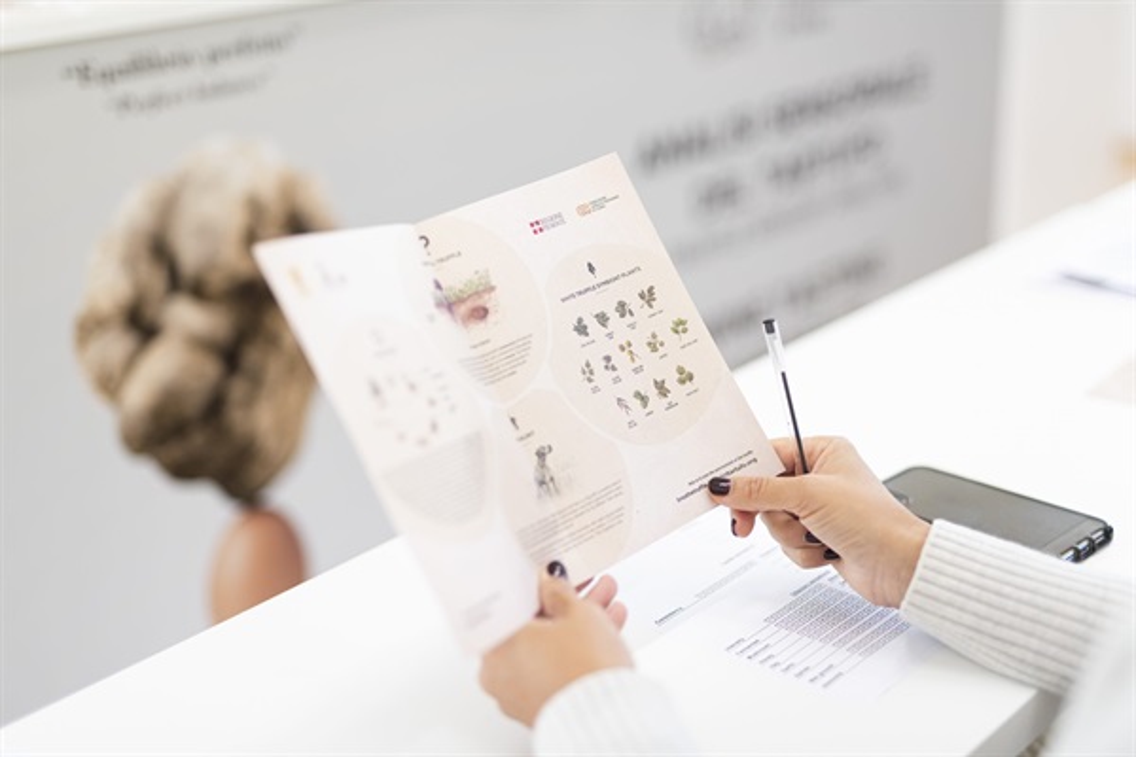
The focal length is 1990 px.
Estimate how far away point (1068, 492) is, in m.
1.236
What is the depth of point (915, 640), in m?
1.110
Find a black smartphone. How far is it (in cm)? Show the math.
Pixel: (1000, 513)
Edges: (885, 481), (1106, 544)
Span in the image = √((1106 − 885)² + (544 − 481)²) = 230 px
True span ≈ 14.0 cm
Depth = focal length × true span ÷ span in the image = 1990 × 14.0 ÷ 230 = 121.1 cm
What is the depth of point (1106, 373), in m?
1.411
